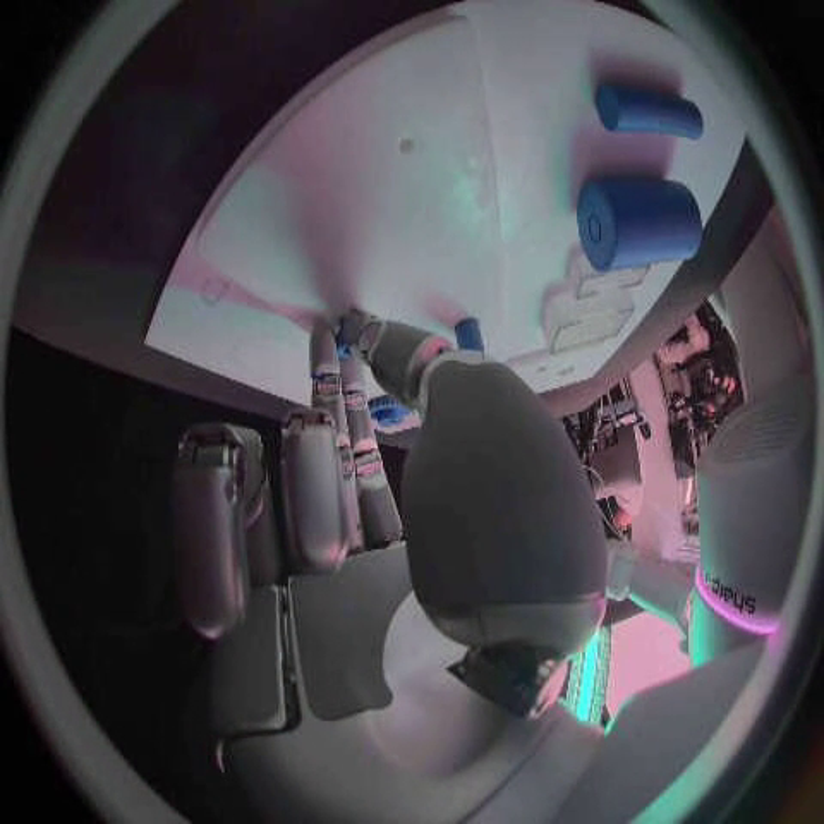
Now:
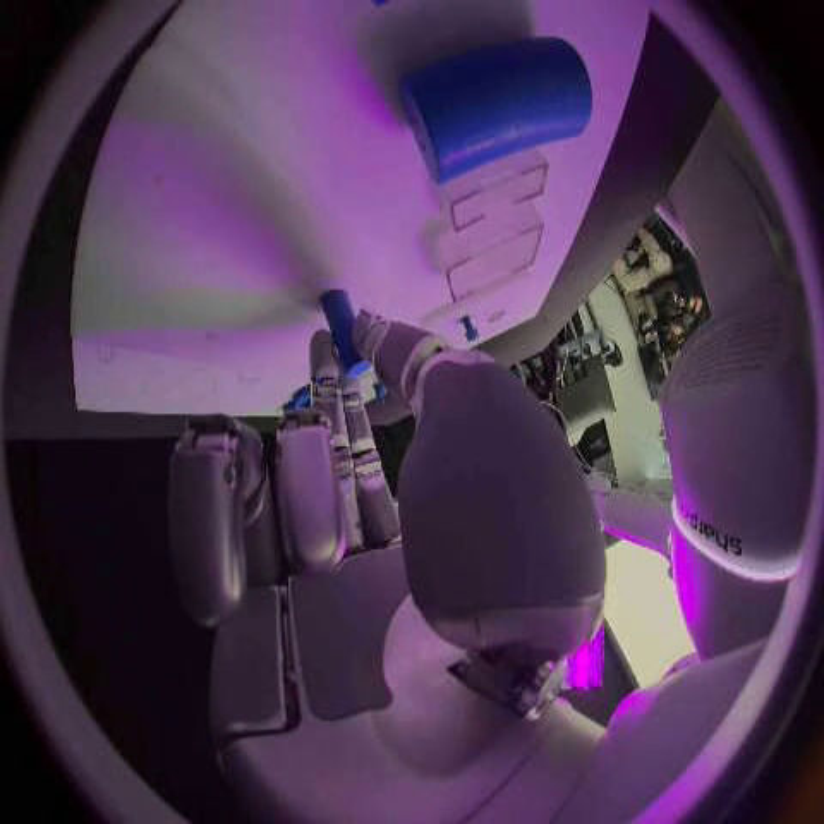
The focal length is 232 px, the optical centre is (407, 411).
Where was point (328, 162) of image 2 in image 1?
[519, 214]
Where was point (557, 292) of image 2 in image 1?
[615, 359]
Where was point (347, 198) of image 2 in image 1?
[516, 247]
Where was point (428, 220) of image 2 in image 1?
[556, 283]
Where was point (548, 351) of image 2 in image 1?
[588, 411]
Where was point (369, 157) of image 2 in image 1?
[545, 223]
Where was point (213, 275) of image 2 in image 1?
[378, 262]
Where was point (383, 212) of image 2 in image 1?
[532, 267]
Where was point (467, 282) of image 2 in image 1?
[566, 340]
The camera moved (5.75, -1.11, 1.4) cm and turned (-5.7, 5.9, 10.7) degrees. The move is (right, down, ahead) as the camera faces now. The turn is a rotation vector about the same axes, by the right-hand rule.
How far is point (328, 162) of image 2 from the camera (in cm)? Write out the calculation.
Same point in image 1: (519, 214)
Lens distortion: too large to triangulate
Estimated depth ≈ 6.6 cm
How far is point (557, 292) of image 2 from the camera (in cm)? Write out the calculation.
Same point in image 1: (615, 359)
Lens distortion: too large to triangulate
Estimated depth ≈ 27.3 cm
